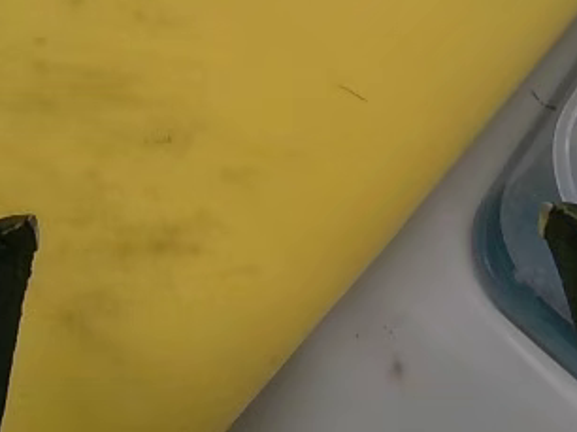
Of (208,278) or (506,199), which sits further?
(506,199)

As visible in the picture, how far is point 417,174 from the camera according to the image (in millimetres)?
192

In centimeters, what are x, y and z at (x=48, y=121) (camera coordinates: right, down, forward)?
(-5.7, -2.2, 16.9)

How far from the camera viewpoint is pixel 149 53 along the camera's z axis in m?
0.182

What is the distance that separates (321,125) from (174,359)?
0.228 feet

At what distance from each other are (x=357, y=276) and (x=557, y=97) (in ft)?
0.285

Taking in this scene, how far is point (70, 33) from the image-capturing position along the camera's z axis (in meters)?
0.178

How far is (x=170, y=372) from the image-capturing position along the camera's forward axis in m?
0.157

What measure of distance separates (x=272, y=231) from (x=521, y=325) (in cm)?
7.2

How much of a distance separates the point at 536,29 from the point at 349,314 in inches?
4.13

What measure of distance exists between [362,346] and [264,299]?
2.9cm

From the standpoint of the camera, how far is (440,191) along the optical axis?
0.637ft

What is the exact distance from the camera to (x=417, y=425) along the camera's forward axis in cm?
18.3

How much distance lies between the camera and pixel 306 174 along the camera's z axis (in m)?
0.183

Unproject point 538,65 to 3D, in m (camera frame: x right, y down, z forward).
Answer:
(0.072, -0.044, 0.216)

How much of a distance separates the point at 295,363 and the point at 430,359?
37 millimetres

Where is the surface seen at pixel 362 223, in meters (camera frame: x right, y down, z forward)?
(0.018, 0.002, 0.183)

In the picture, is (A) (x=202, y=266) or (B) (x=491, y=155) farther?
(B) (x=491, y=155)

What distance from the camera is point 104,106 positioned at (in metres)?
0.174

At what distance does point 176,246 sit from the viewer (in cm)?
16.7
